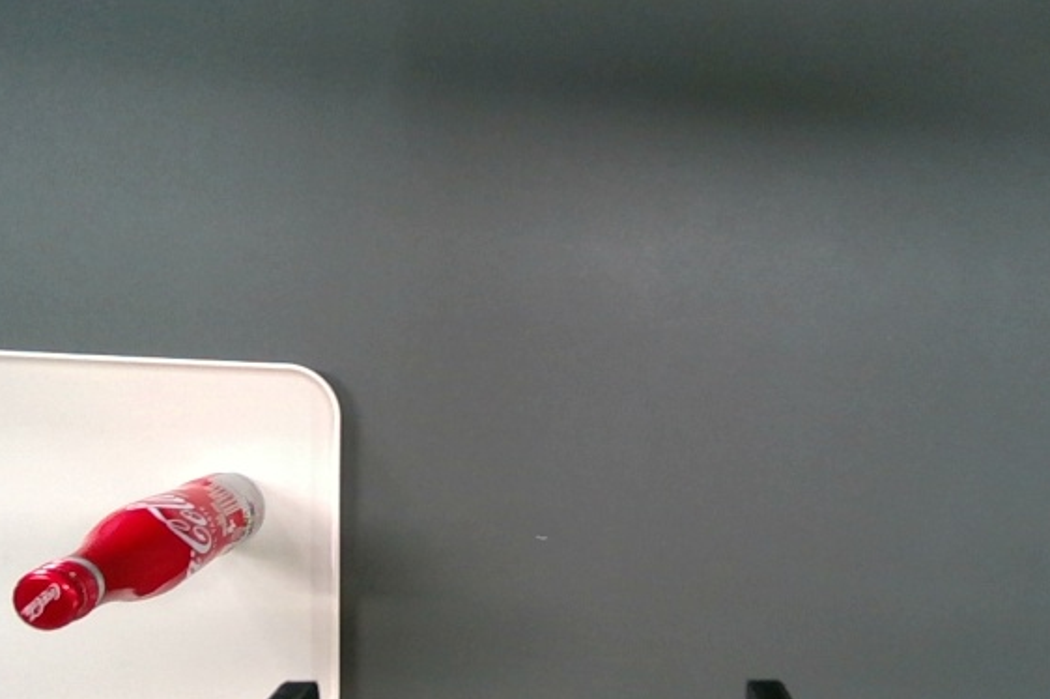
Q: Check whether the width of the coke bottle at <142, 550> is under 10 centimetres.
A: yes
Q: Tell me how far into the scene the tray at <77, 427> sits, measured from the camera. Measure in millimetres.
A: about 483 millimetres
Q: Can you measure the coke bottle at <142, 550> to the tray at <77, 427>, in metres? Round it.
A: about 0.18 metres
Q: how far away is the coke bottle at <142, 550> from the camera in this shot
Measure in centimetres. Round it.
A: about 36 centimetres
